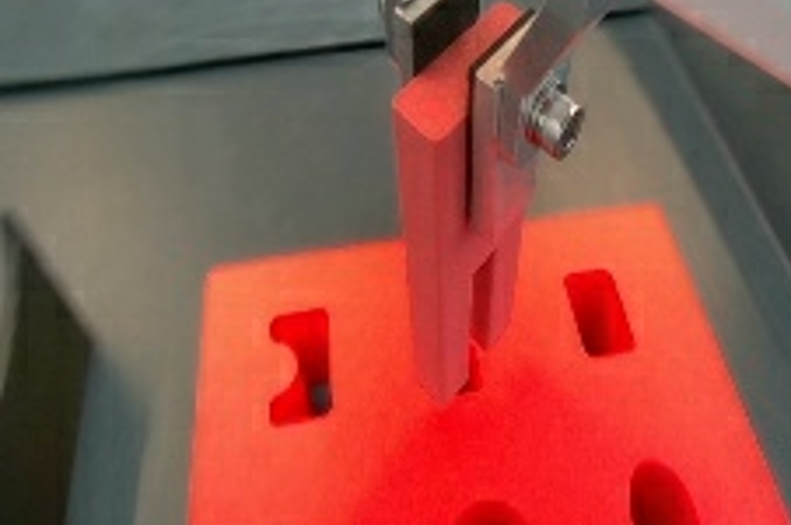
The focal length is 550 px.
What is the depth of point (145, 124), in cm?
38.0
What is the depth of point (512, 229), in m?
0.172
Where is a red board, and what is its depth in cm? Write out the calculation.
Location: (603, 491)
Edge pixels: (194, 472), (768, 472)
Apparent size = 768 - 194 = 574 px
Physical size ≈ 23.1 cm
Distance = focal length × physical size / apparent size = 550 × 23.1 / 574 = 22.1 cm
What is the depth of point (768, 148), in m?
0.348
